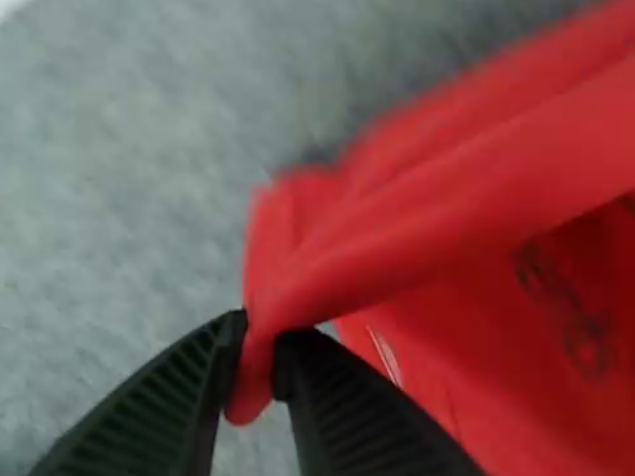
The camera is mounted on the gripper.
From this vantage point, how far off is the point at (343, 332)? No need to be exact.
Approximately 21 cm
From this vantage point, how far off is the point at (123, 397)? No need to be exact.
Approximately 10 cm
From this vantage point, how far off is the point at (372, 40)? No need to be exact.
Approximately 23 cm
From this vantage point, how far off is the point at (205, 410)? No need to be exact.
Approximately 10 cm
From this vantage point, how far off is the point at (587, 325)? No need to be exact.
Approximately 19 cm
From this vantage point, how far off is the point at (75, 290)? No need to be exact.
Approximately 27 cm
